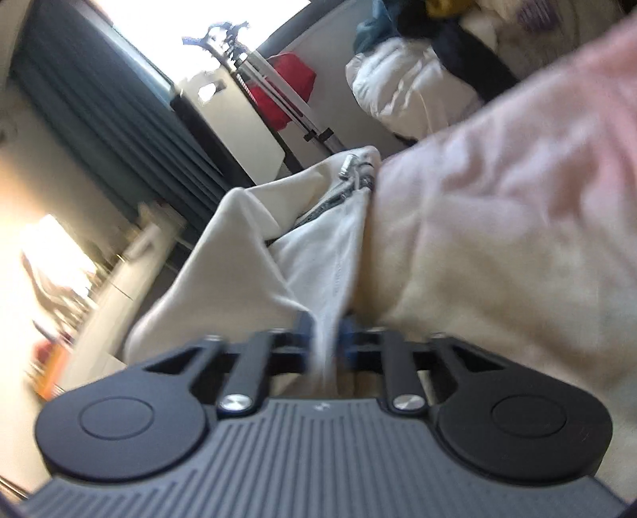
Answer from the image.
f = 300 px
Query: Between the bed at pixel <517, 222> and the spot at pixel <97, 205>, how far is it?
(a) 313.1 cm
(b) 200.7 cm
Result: (b) 200.7 cm
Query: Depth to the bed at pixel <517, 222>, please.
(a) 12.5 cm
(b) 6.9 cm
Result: (a) 12.5 cm
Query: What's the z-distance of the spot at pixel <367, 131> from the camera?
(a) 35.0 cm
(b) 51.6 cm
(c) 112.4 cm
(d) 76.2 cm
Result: (c) 112.4 cm
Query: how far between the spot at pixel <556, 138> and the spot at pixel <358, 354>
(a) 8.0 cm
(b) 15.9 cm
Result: (b) 15.9 cm
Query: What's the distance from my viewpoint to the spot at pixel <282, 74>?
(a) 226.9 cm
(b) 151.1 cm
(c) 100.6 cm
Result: (c) 100.6 cm
